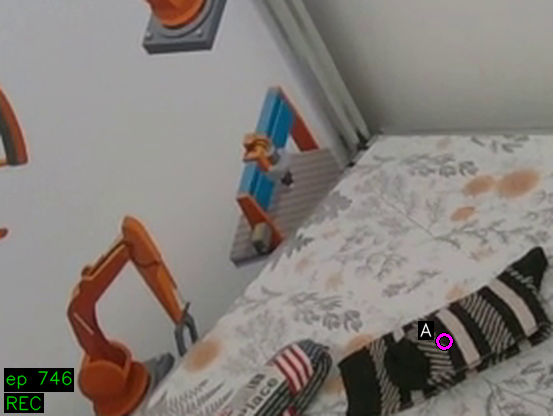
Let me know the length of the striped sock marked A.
~16.4 cm.
